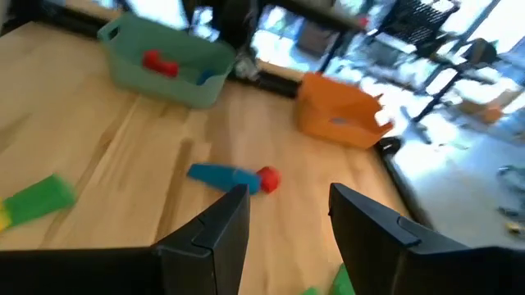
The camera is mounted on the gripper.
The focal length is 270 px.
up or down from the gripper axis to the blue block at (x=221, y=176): down
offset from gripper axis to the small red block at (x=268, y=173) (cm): left 1.0; down 11.7
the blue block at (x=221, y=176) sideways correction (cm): left 7.3
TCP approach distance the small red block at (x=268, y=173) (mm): 261
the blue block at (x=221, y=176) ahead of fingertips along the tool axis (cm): 23.0
